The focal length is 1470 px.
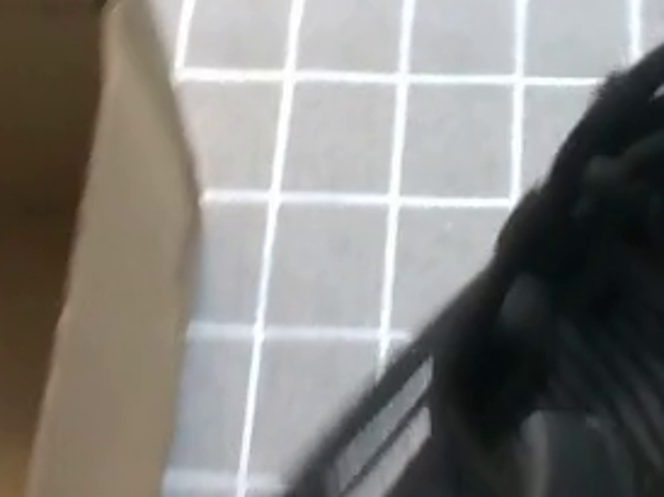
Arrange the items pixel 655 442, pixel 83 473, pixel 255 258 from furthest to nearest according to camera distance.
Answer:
pixel 255 258, pixel 83 473, pixel 655 442

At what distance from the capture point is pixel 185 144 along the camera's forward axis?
43.0 centimetres

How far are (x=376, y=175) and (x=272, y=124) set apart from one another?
41 millimetres

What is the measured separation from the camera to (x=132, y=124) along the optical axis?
0.366 meters

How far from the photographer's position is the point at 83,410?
0.331 meters

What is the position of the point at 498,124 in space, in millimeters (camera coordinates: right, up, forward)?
(54, 41, 480)

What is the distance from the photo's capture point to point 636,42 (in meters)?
0.490

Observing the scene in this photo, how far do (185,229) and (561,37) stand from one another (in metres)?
0.150

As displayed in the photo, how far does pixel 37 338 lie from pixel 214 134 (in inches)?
3.60

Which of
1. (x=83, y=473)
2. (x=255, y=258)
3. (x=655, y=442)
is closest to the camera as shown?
(x=655, y=442)

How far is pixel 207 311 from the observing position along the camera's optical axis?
0.456 m

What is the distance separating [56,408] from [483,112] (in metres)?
0.217

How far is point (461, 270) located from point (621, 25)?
108 millimetres

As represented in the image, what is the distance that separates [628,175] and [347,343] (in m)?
0.280

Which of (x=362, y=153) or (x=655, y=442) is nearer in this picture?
(x=655, y=442)

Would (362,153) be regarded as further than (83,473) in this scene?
Yes

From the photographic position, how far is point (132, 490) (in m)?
0.381

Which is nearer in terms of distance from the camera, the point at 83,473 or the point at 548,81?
the point at 83,473

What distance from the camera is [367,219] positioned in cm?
46.7

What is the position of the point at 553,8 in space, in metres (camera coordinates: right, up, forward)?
(0.076, 0.082, 0.501)

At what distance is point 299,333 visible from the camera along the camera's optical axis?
1.475 ft

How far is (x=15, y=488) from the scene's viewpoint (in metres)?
0.425

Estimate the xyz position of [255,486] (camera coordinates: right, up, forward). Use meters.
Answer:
(-0.022, -0.069, 0.427)
